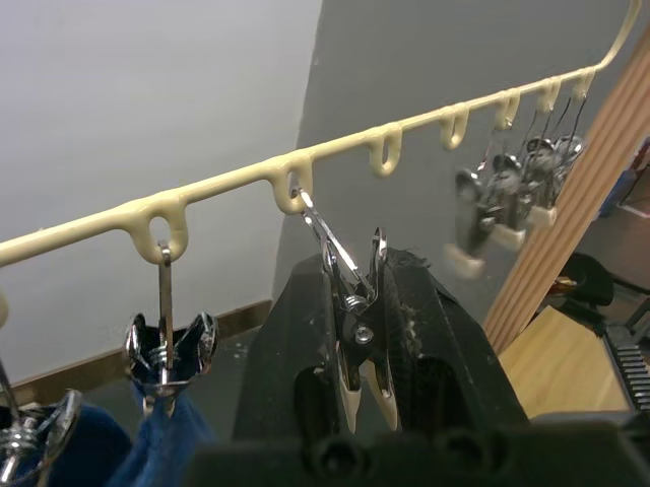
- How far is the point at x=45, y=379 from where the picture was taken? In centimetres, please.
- 86.8 centimetres
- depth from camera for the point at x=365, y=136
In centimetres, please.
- 13.6 centimetres
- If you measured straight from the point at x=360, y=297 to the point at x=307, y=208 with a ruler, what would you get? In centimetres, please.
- 3.5 centimetres
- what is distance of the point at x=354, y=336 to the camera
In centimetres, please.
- 8.9 centimetres
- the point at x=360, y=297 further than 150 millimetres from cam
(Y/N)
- N
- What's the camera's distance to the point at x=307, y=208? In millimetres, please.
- 115 millimetres
